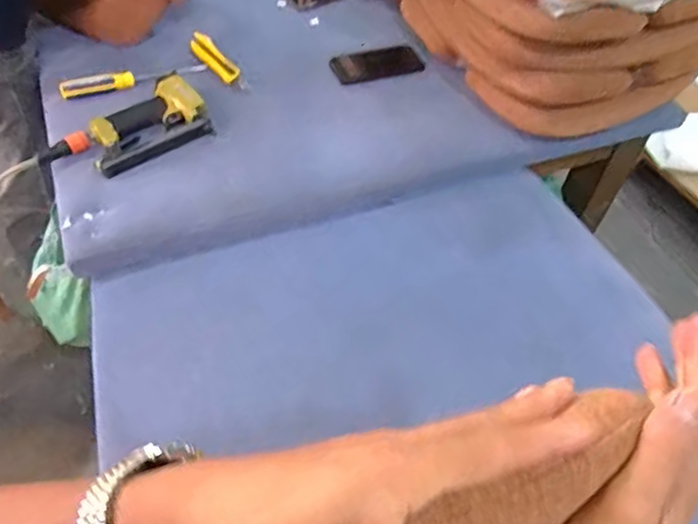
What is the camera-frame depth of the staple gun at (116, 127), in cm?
90.6
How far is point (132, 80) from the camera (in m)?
0.999
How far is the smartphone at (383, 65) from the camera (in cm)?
109.1
